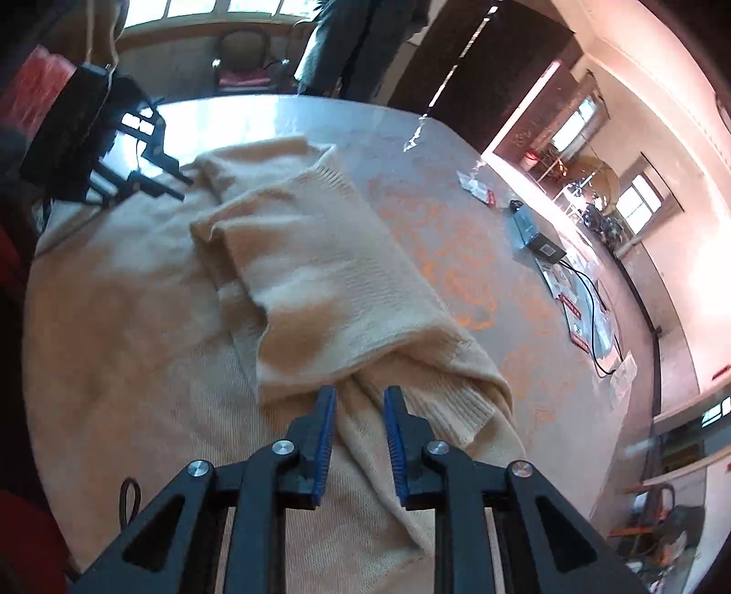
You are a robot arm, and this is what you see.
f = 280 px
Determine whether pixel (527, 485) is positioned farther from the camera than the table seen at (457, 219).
No.
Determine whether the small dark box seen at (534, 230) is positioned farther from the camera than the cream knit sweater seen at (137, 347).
Yes.
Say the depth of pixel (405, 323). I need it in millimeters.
Approximately 188mm.
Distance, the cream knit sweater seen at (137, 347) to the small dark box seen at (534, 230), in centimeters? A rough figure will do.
roughly 58cm
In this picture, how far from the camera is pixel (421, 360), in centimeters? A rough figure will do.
The camera is 20cm from pixel (421, 360).
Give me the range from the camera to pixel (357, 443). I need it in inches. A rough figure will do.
6in, roughly.
